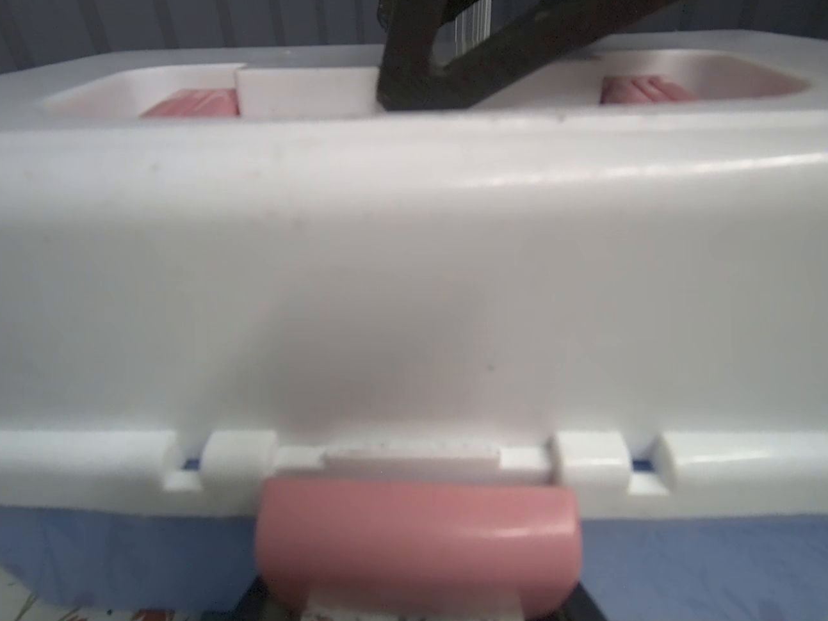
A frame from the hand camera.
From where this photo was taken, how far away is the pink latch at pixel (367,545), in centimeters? Close to 6.5 centimeters.
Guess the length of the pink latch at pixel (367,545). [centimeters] close to 4.9 centimeters
